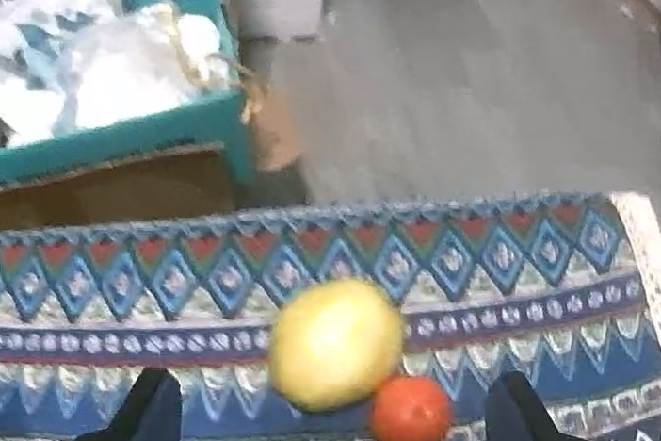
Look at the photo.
Grasp planning: width of the yellow fruit at <337, 338>? Tell me briefly.

Measured across, the yellow fruit at <337, 338> comes to 7.4 cm.

please estimate depth for the small red fruit at <411, 406>
Answer in a sentence.

In this image, the depth of the small red fruit at <411, 406> is roughly 29.7 cm.

Please compute the straight-line distance between the small red fruit at <411, 406> and the yellow fruit at <337, 338>. Answer in a sentence.

In the real scene, the small red fruit at <411, 406> and the yellow fruit at <337, 338> are separated by 5.4 cm, point to point.

i need the depth for the yellow fruit at <337, 338>
Answer in a sentence.

The distance between the lens and the yellow fruit at <337, 338> is 30.1 cm.

